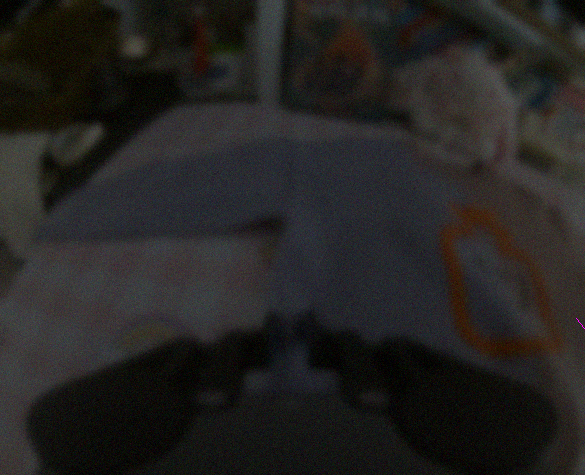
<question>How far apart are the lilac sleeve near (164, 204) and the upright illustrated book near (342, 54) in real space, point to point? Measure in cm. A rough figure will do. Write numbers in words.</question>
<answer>Thirty-three centimetres.</answer>
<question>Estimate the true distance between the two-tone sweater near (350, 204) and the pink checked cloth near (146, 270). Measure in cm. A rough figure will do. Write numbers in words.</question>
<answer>Eighteen centimetres.</answer>
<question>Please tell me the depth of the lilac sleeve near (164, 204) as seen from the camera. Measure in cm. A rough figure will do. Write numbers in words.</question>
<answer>Twenty-two centimetres.</answer>
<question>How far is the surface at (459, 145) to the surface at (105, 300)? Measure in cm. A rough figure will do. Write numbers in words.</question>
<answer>Forty-nine centimetres.</answer>
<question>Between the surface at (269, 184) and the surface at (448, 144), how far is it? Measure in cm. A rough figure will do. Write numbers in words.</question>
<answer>Thirty-one centimetres.</answer>
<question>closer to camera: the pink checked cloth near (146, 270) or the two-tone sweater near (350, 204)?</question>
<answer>The pink checked cloth.</answer>
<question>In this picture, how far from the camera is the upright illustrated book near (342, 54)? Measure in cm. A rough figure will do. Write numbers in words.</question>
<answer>Thirty-three centimetres.</answer>
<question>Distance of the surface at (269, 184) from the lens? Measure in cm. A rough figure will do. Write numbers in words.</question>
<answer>Twenty-four centimetres.</answer>
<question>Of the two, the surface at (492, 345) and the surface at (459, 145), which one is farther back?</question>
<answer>The surface at (459, 145).</answer>
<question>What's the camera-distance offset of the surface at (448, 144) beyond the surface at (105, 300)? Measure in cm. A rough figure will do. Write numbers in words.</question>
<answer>Nineteen centimetres.</answer>
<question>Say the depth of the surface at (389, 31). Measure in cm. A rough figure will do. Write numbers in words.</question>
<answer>Twenty-eight centimetres.</answer>
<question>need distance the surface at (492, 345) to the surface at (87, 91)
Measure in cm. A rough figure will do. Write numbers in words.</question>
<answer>Fifty-six centimetres.</answer>
